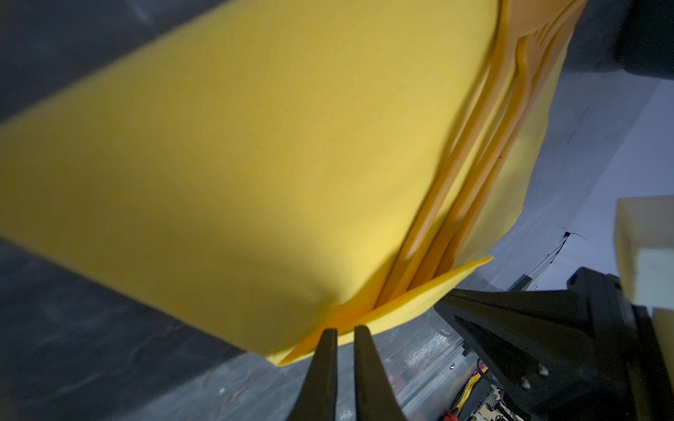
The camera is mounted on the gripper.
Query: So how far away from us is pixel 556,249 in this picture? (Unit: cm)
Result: 51.7 cm
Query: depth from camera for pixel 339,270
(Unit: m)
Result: 0.095 m
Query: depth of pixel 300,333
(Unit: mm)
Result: 98 mm
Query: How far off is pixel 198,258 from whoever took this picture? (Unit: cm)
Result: 6.1 cm
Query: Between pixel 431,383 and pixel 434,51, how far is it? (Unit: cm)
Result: 39.0 cm
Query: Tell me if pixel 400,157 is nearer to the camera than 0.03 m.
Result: no
